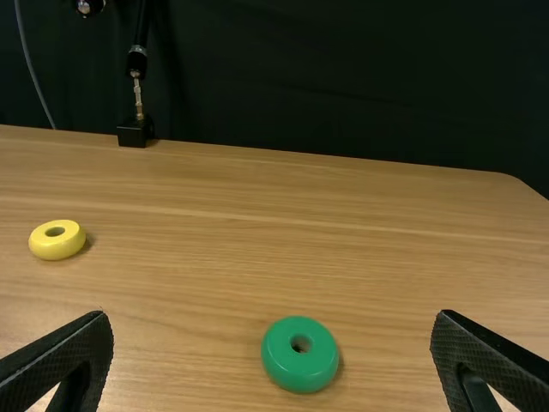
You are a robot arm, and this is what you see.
Which object lies further away from the lens, point column 182, row 137 or point column 413, row 235? Reply in plain English. -> From the camera's viewpoint, the farther of point column 182, row 137 and point column 413, row 235 is point column 182, row 137.
Which object lies further away from the lens, point column 223, row 142 or point column 18, row 257? Reply in plain English. -> From the camera's viewpoint, the farther of point column 223, row 142 and point column 18, row 257 is point column 223, row 142.
Which object lies further away from the lens, point column 99, row 337 or point column 503, row 75? Reply in plain English. -> From the camera's viewpoint, the farther of point column 99, row 337 and point column 503, row 75 is point column 503, row 75.
What's the range from the camera to point column 142, row 384? Give it in centimetres. Reply in plain English. -> The distance between the camera and point column 142, row 384 comes out to 22.9 centimeters.
